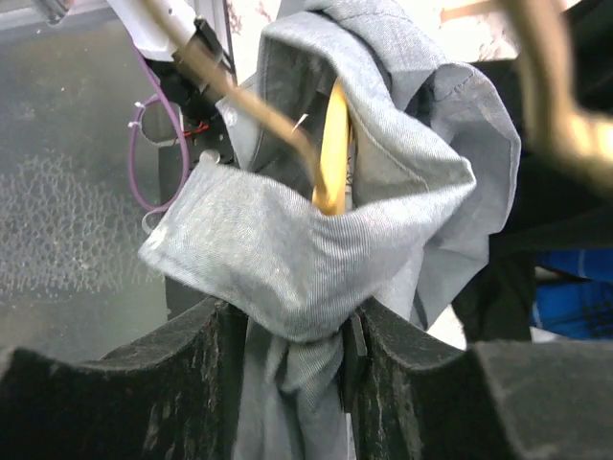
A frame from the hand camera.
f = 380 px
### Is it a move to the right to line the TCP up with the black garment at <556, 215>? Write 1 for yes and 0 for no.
1

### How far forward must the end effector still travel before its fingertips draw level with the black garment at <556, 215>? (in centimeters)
12.8

